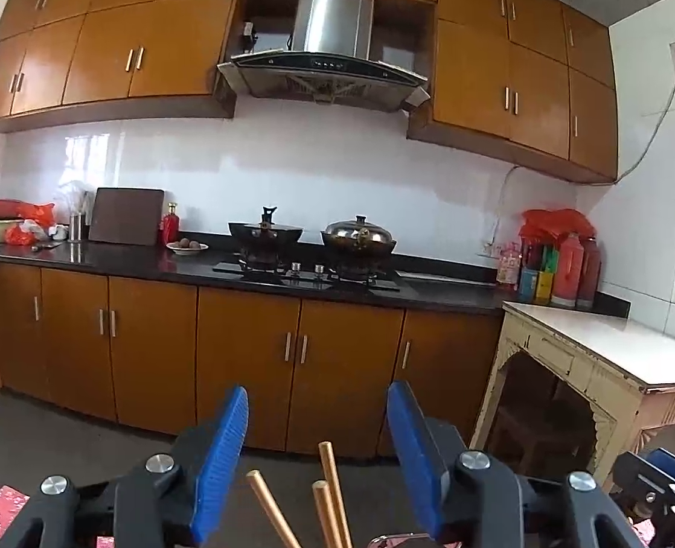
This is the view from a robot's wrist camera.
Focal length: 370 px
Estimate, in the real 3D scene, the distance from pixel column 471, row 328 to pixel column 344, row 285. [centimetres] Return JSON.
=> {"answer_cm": 50}
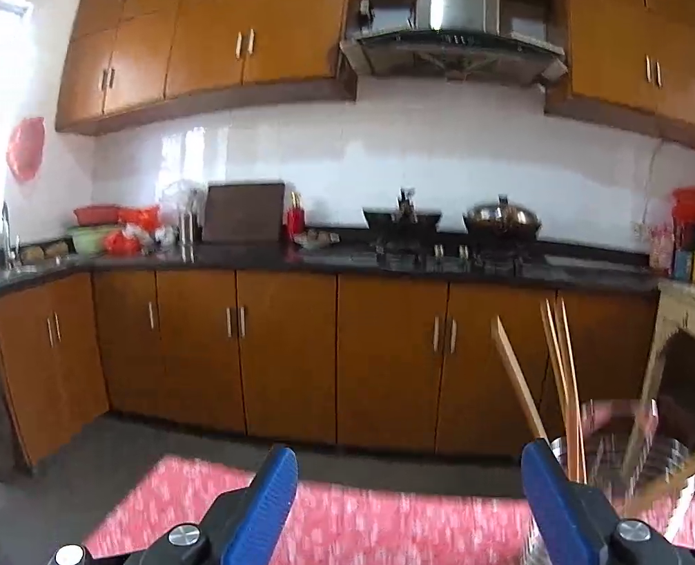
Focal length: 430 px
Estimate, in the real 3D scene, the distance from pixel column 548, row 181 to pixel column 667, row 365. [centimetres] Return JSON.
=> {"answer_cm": 96}
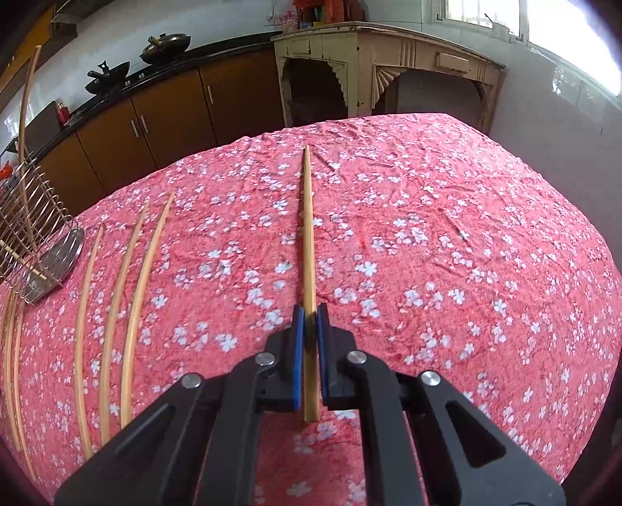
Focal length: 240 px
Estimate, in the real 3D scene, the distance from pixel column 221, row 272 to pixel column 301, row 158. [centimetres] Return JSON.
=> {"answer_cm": 15}
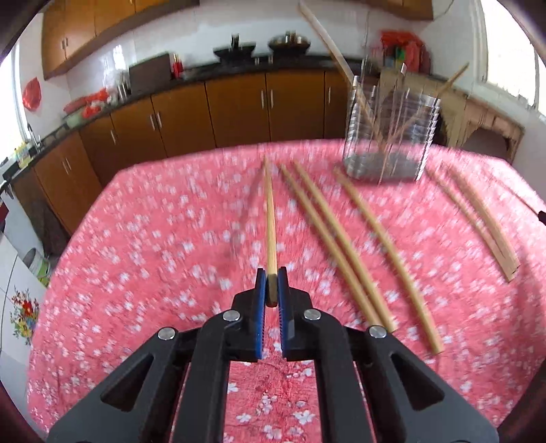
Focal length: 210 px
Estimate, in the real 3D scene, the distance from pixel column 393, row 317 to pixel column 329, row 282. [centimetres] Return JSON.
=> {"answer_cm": 6}
